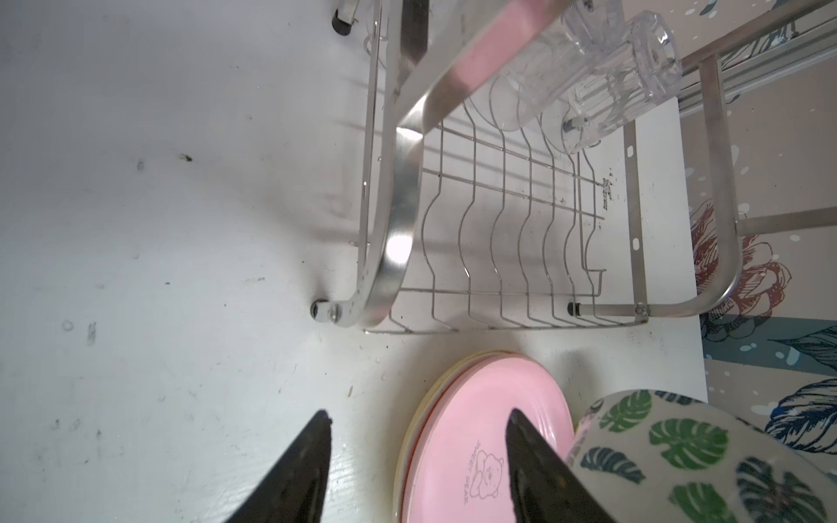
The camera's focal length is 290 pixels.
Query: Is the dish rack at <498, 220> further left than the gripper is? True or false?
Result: False
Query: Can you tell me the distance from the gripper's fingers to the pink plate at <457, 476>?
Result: 0.194 meters
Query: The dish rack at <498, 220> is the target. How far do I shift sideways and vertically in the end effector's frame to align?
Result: 0.092 meters right / 0.024 meters down
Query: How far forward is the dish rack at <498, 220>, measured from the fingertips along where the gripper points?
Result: 0.238 meters
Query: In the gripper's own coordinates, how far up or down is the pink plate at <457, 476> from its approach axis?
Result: 0.174 meters down
